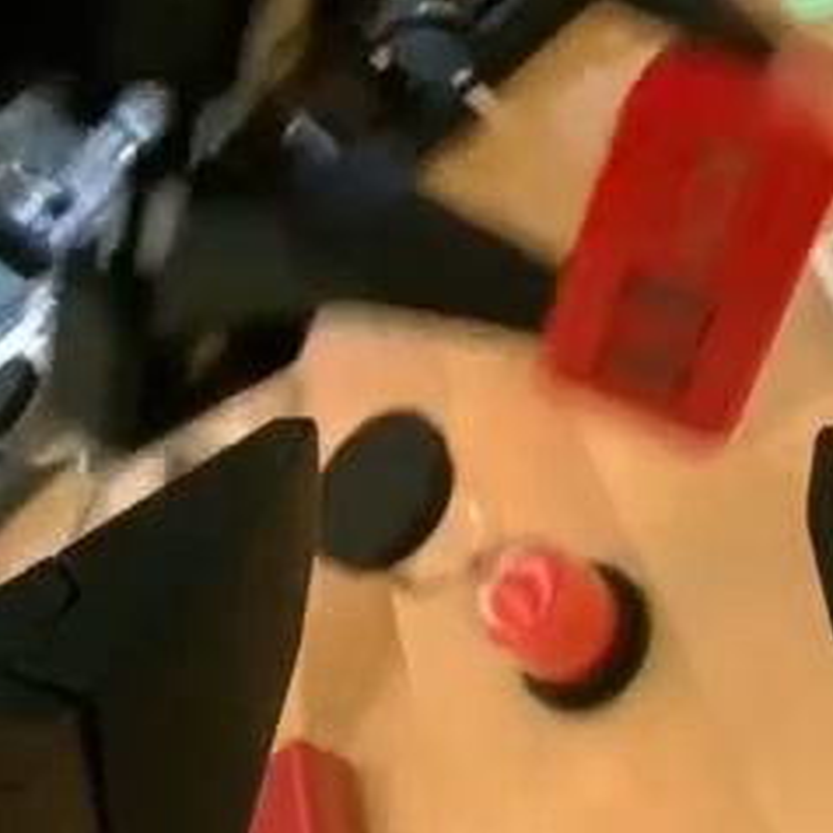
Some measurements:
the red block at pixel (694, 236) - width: 1.1 inches
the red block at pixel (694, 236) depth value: 5.8 inches
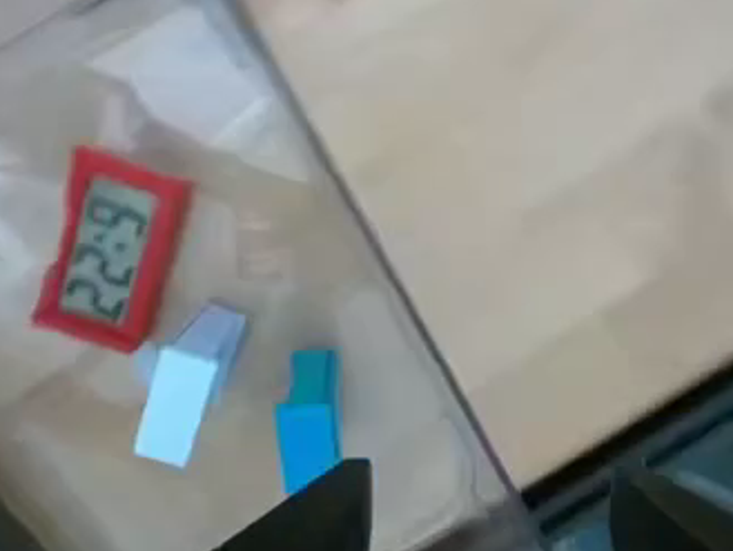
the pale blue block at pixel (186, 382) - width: 0.7 inches
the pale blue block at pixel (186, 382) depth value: 8.1 inches
